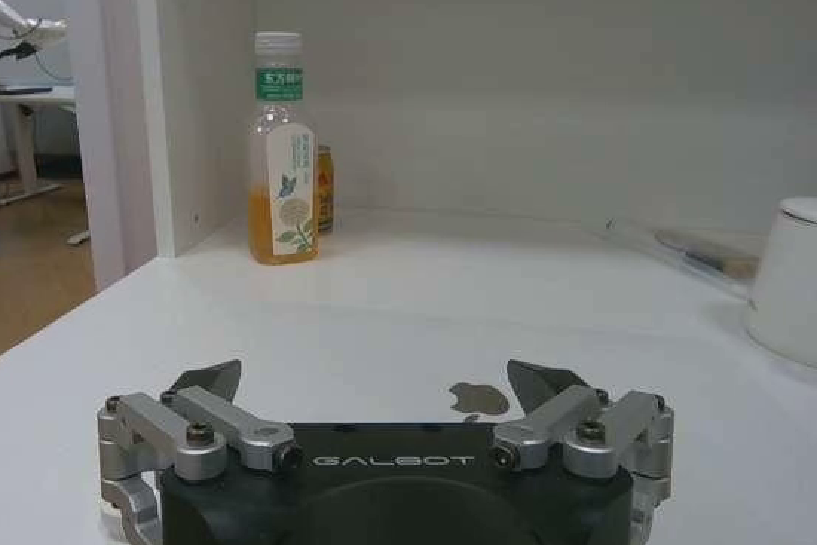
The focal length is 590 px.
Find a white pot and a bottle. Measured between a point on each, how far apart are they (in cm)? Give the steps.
White pot: at (783, 297), depth ≈ 38.0 cm
Bottle: at (281, 196), depth ≈ 51.8 cm
Difference across the image ≈ 35.2 cm
Depth difference = 51.8 - 38.0 = 13.8 cm
Total distance = √(difference across the image² + depth difference²) = √(35.2² + 13.8²) = 37.8 cm
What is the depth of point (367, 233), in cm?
63.8
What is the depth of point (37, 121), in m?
4.344
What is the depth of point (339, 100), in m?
0.715
